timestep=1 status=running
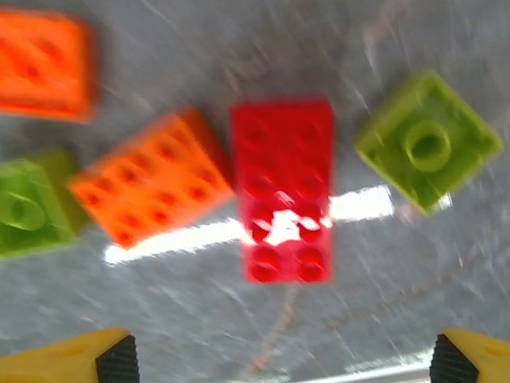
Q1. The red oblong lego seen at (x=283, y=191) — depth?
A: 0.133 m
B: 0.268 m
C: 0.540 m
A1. A

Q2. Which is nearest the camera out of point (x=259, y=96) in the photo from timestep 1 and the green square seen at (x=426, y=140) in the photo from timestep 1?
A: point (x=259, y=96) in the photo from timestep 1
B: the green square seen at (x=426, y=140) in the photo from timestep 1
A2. B

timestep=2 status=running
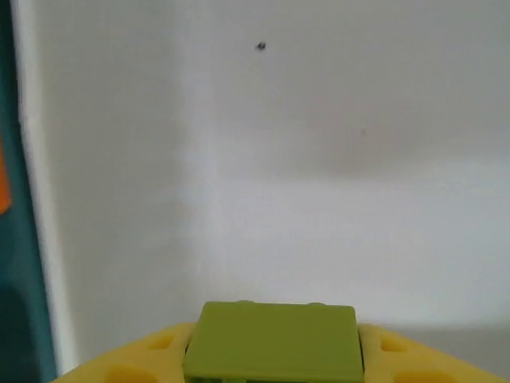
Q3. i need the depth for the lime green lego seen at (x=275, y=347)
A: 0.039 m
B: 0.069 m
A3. B

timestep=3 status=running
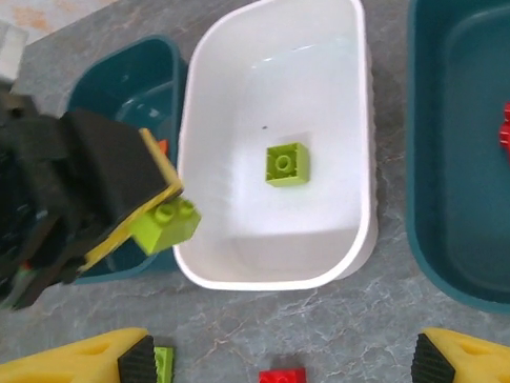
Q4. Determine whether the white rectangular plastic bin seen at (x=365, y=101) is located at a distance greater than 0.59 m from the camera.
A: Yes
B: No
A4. B

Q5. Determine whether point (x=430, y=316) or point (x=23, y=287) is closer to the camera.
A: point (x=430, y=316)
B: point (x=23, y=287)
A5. B

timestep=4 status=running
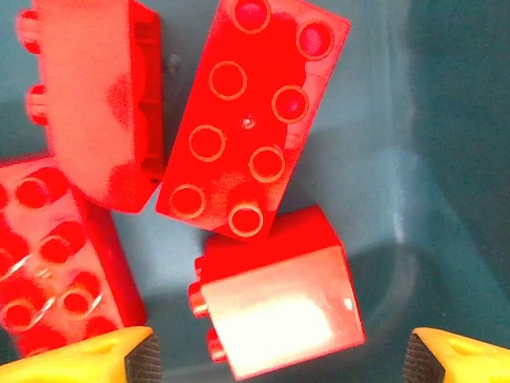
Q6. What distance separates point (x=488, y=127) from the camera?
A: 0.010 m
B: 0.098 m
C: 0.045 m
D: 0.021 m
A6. B

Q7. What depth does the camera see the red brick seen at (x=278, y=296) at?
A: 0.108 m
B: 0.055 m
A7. A

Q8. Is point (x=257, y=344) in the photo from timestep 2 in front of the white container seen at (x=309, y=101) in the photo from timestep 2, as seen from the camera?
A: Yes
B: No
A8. A

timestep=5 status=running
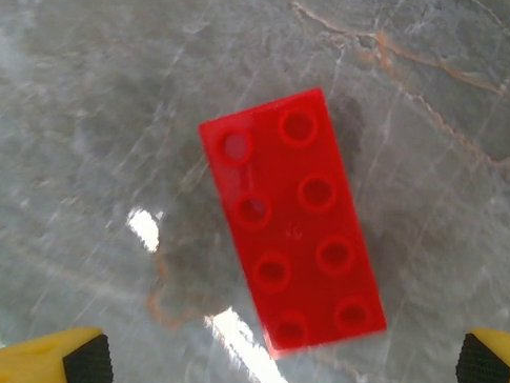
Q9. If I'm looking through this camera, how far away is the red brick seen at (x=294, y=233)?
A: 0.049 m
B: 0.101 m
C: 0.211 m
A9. B

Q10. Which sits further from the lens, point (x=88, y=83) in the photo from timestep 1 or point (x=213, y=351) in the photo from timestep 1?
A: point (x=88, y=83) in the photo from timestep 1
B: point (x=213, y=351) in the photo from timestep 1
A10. B

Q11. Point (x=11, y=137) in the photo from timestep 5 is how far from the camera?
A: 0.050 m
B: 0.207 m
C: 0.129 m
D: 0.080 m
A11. C

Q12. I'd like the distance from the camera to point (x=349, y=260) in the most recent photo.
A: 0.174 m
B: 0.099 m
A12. B

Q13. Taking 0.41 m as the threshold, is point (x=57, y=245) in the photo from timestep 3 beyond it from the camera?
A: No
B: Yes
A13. A

